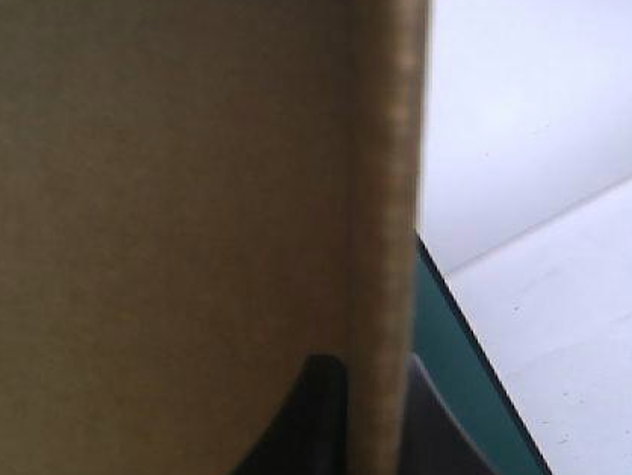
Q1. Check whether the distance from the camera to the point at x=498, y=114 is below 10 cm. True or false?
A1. False

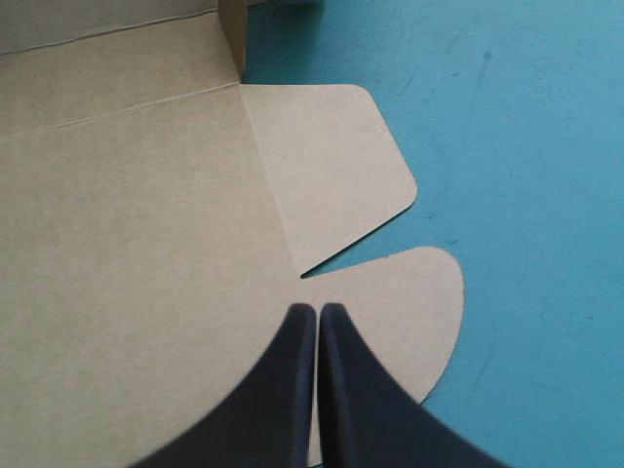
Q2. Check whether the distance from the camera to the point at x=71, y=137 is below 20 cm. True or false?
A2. False

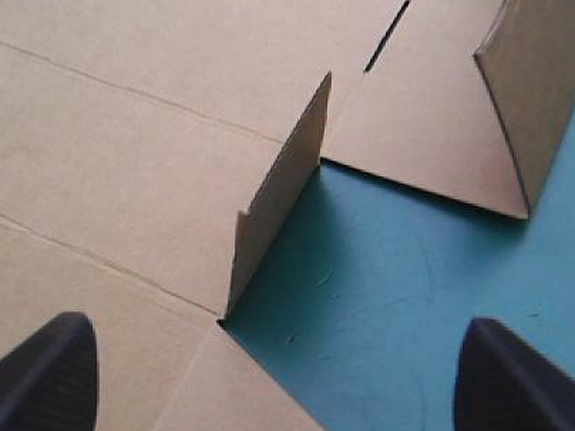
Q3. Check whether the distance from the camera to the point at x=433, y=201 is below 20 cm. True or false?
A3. False

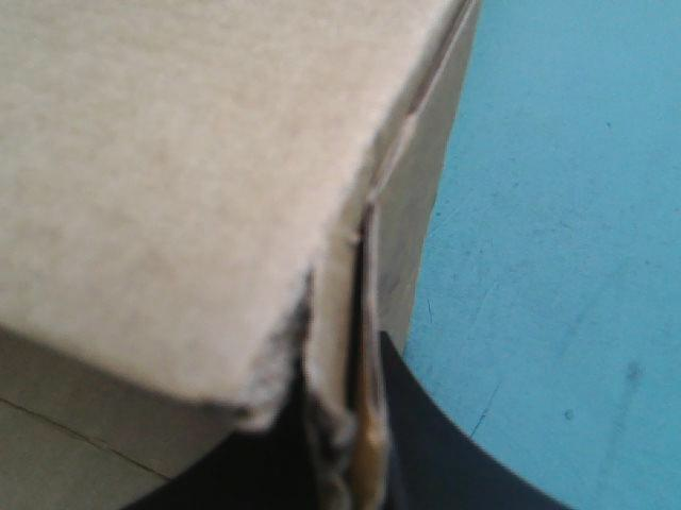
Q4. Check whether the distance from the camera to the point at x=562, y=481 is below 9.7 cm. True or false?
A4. False

